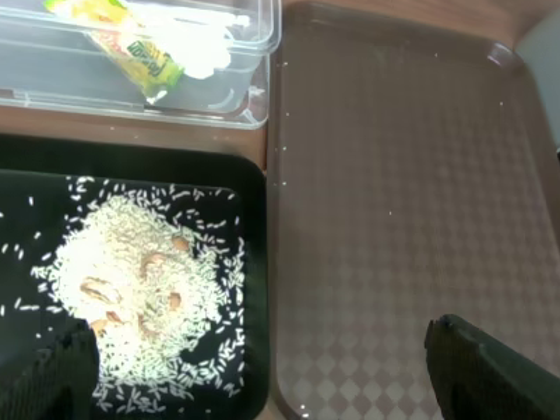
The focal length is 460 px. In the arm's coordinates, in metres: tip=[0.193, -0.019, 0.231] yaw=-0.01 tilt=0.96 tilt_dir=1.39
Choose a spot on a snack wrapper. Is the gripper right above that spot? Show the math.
Snack wrapper: at (85, 3)
Spot straight below the gripper: (174, 391)
Error right in the picture ≈ -0.108 m
Error up in the picture ≈ 0.308 m
Picture right, in the arm's axes = (cos(yaw), sin(yaw)) = (cos(-0.01), sin(-0.01)) = (1.000, -0.010)
Picture up, in the arm's axes = (-sin(yaw), cos(yaw)) = (0.010, 1.000)
Move = error right × picture right + error up × picture up = -0.108 × (1.000, -0.010) + 0.308 × (0.010, 1.000) = (-0.105, 0.309) m
New position = tip + move = (0.193, -0.019) + (-0.105, 0.309) = (0.088, 0.290) m
Length of the move = √((-0.105)² + 0.309²) = 0.326 m
Lined up (within 0.02 m)? 0.326 ≥ 0.02, so no
